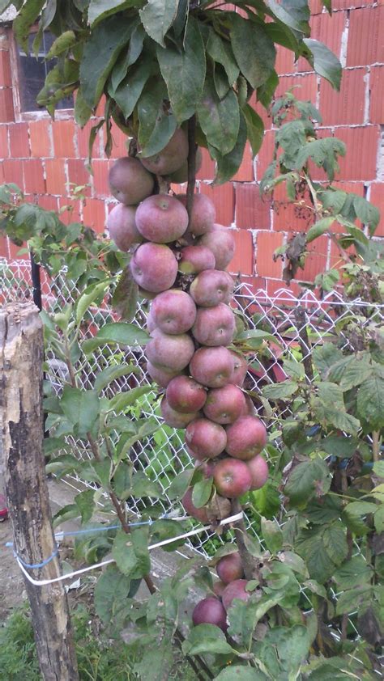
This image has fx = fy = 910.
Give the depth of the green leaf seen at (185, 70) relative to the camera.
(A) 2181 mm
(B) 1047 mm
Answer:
B
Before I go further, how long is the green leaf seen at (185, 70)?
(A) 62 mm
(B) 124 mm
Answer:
B
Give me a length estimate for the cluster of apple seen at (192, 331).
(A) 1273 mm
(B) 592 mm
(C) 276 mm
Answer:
B
